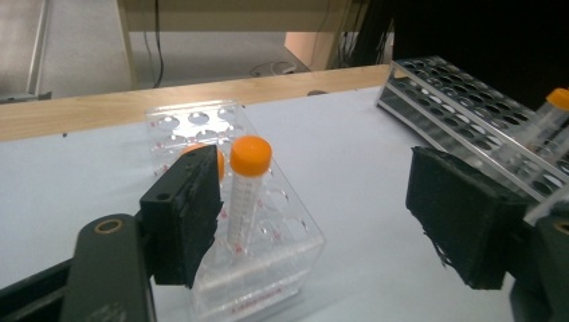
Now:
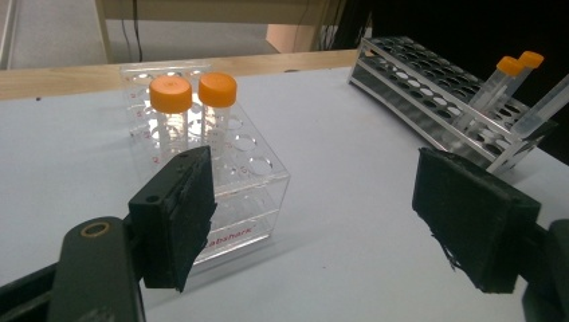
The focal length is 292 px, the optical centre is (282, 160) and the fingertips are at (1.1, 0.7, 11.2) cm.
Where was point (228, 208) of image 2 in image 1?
[262, 273]
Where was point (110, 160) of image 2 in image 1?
[134, 203]
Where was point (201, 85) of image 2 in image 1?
[234, 153]
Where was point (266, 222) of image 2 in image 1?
[297, 281]
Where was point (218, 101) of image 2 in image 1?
[251, 170]
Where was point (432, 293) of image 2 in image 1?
out of view
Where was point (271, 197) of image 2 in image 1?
[305, 259]
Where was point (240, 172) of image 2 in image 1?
[274, 237]
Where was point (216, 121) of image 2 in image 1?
[248, 189]
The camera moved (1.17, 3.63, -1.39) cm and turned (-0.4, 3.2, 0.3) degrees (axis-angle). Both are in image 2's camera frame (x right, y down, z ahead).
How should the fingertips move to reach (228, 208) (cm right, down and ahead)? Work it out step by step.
Match in image 1: (262, 273)
Lens distortion: small
Without the rotation = (262, 273) rotated by (0.4, -3.2, -0.3) degrees = (246, 271)
Shift in y = 271 - 208 = 63 px
Pixels from centre = 271 - 160 = 111 px
Depth = (focal length · move down - pixels from centre · move ahead) / shift = (292 · 3.63 - 111 · (-1.39)) / 63 = (1059.96 - (-154.29)) / 63 = 1214.25 / 63 = 19.3 cm
Right of the camera = (x - centre x) · depth / focal length = (228 - 282) · 19.3 / 292 = -3.6 cm
Down from the camera = (y - centre y) · depth / focal length = (208 - 160) · 19.3 / 292 = 3.2 cm
From the fingertips = (right, down, depth) - fingertips = (-3.6, 3.2, 19.3) - (1.1, 0.7, 11.2) = (-4.7, 2.5, 8.1) cm
Would the fingertips close on that exact spot? no
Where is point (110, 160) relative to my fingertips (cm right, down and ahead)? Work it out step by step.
Match in image 1: (134, 203)
Lens distortion: small
Without the rotation = (134, 203) rotated by (0.4, -3.2, -0.3) degrees = (113, 203)
Shift in y = 203 - 160 = 43 px
Pixels from centre = 203 - 160 = 43 px
Depth = (focal length · move down - pixels from centre · move ahead) / shift = (292 · 3.63 - 43 · (-1.39)) / 43 = (1059.96 - (-59.77)) / 43 = 1119.73 / 43 = 26.0 cm
Right of the camera ≈ -15.5 cm
Down from the camera ≈ 0.0 cm
From the fingertips = (right, down, depth) - fingertips = (-15.5, 0.0, 26.0) - (1.1, 0.7, 11.2) = (-16.6, -0.7, 14.8) cm
Would the fingertips close on that exact spot? no
